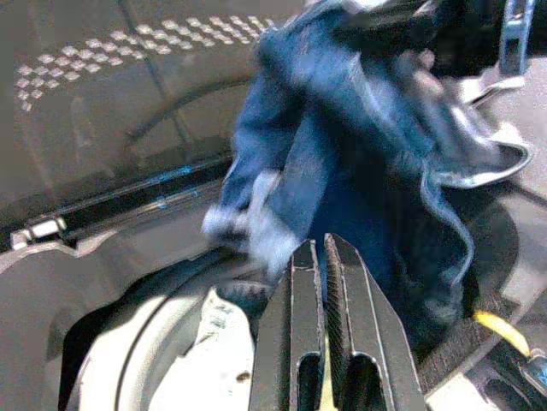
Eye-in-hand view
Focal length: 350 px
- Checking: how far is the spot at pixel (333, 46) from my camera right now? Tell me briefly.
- Looking through the camera, the spot at pixel (333, 46) is about 19.5cm away.
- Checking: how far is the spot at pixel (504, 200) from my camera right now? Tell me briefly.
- Looking through the camera, the spot at pixel (504, 200) is about 30.9cm away.
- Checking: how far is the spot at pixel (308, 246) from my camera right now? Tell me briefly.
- Looking through the camera, the spot at pixel (308, 246) is about 10.2cm away.
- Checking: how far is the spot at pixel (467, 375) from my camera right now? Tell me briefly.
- Looking through the camera, the spot at pixel (467, 375) is about 18.4cm away.
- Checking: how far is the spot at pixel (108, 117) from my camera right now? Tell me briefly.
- Looking through the camera, the spot at pixel (108, 117) is about 34.6cm away.
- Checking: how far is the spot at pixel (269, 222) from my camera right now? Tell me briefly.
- Looking through the camera, the spot at pixel (269, 222) is about 23.2cm away.
